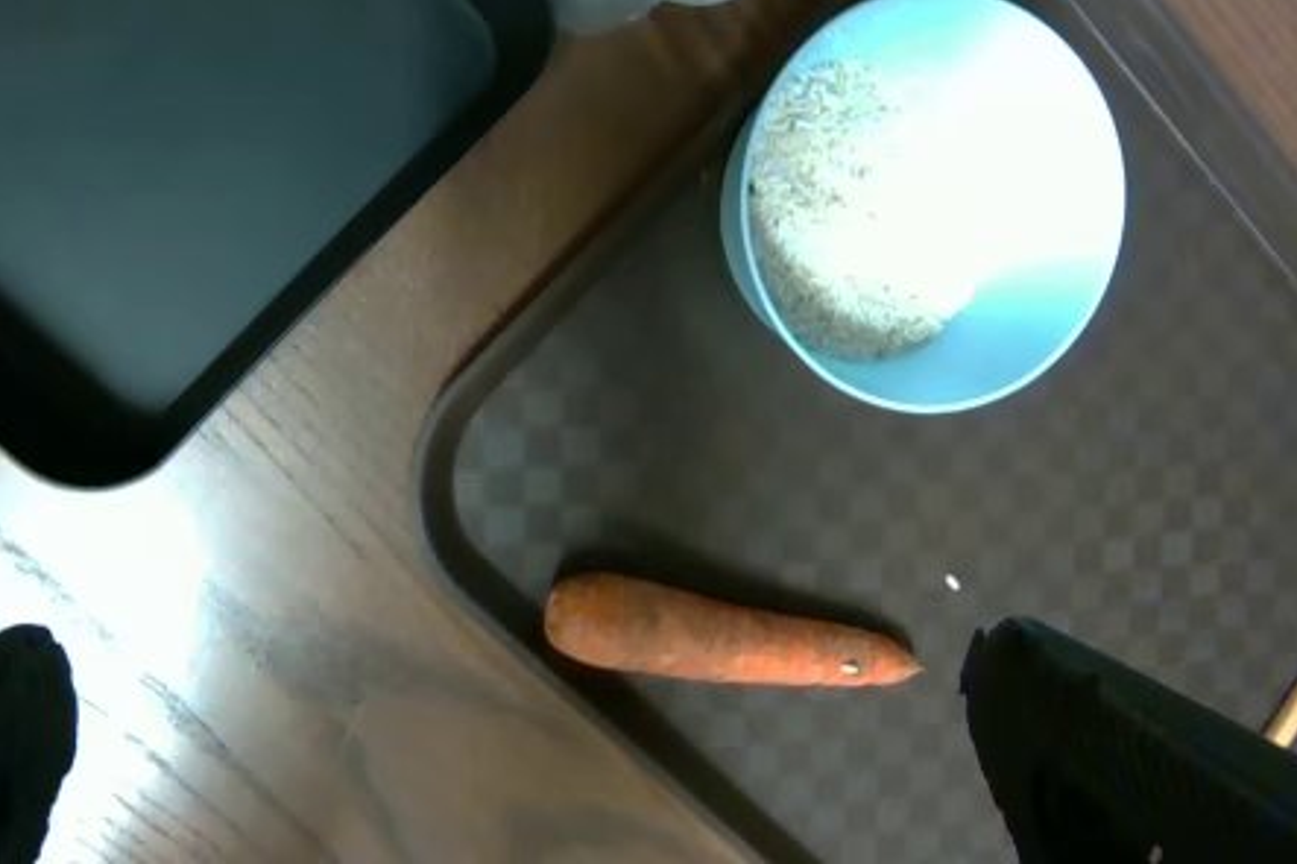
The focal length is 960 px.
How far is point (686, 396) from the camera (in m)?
0.31
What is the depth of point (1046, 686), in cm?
8.3
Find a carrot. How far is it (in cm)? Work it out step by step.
Location: (628, 625)
Opposite edges: (723, 679), (738, 608)
Apparent size = sqrt((738 - 723)**2 + (679 - 608)**2) = 73 px
Actual size ~ 2.2 cm
Depth = focal length * actual size / apparent size = 960 * 2.2 / 73 = 28.9 cm
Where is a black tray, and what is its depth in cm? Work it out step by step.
Location: (1160, 502)
Opposite edges: (645, 757), (1268, 146)
Apparent size = sqrt((1268 - 645)**2 + (757 - 146)**2) = 873 px
Actual size ~ 30.7 cm
Depth = focal length * actual size / apparent size = 960 * 30.7 / 873 = 33.8 cm
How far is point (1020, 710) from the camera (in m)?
0.09
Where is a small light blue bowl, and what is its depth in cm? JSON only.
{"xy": [996, 77], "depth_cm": 28.6}
